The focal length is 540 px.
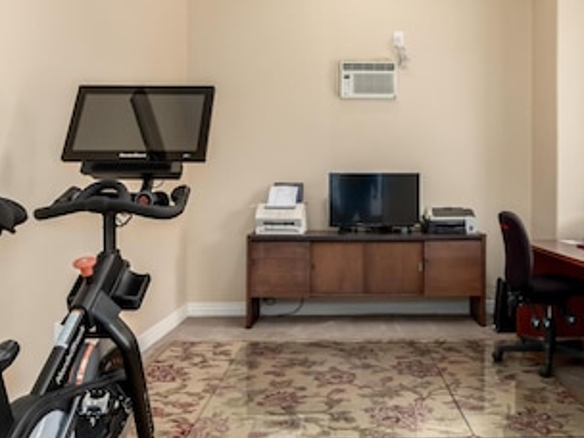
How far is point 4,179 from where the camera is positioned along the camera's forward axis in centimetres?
234

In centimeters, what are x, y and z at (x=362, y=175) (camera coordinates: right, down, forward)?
(60, -36, 440)

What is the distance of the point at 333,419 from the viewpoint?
261 centimetres

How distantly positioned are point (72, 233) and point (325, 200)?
2.21 m

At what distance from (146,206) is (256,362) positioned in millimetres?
1941

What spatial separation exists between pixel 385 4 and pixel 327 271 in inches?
90.5

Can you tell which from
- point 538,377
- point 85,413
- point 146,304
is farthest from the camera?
point 146,304

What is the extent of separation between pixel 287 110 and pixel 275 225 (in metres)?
1.03

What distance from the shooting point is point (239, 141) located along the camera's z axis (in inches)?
184

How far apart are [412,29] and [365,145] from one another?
1.06 m

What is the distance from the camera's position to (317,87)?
4.58 meters

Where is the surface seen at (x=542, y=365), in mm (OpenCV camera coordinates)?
(1551, 904, 3182)

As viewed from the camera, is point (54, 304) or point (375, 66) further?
point (375, 66)

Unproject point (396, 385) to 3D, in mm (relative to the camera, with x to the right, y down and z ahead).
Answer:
(601, 926, 3021)

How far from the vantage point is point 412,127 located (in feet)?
14.7

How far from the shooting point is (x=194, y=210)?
4.73 metres

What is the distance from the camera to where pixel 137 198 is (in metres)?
1.91

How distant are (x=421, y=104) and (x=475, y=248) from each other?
131cm

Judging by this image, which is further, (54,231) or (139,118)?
(54,231)

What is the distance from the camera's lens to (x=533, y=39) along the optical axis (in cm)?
429

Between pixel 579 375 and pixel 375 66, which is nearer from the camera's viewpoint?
pixel 579 375

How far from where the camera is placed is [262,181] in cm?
468

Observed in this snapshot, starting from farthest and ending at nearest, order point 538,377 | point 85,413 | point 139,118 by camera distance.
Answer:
point 538,377
point 139,118
point 85,413
